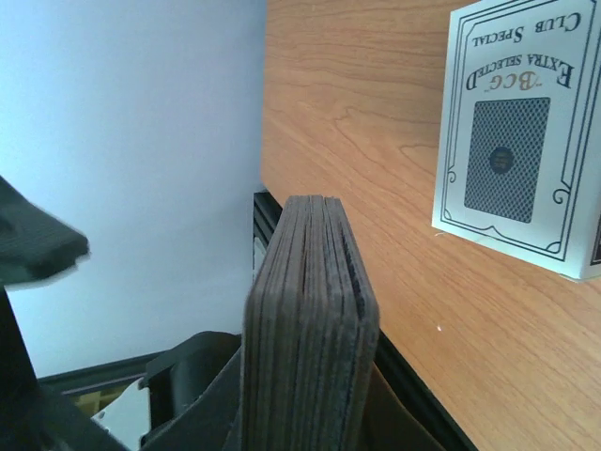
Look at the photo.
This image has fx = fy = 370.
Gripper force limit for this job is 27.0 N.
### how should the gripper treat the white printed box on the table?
grip lightly, don't crush it

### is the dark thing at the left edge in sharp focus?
No, it looks blurry and quite dark.

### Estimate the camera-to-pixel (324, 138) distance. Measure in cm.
About 30.1 centimeters.

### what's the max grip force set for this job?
27.0 N

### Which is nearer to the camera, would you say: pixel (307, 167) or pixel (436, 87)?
Pixel (436, 87).

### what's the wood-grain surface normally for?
working or putting things on

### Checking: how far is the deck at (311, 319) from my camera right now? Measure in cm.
About 4.5 centimeters.

